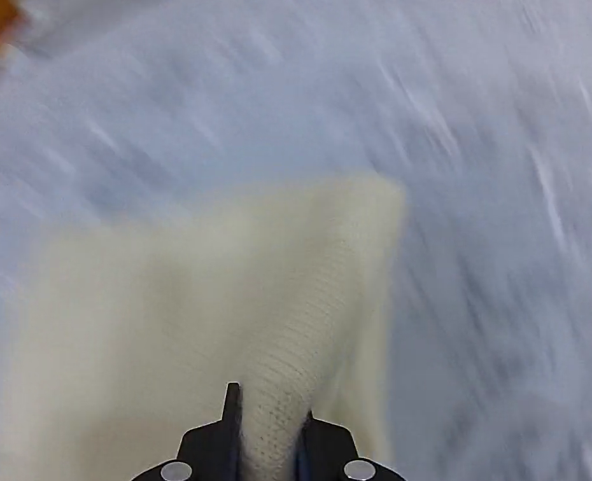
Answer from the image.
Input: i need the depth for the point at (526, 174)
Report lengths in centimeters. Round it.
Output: Roughly 22 cm from the viewpoint.
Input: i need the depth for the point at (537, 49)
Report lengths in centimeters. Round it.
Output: Roughly 30 cm from the viewpoint.
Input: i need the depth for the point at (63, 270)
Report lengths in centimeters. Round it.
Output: Roughly 28 cm from the viewpoint.
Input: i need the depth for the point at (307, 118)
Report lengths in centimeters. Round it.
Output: Roughly 30 cm from the viewpoint.
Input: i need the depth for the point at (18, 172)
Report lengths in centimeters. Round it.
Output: Roughly 40 cm from the viewpoint.
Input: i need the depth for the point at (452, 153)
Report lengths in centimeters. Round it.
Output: Roughly 25 cm from the viewpoint.
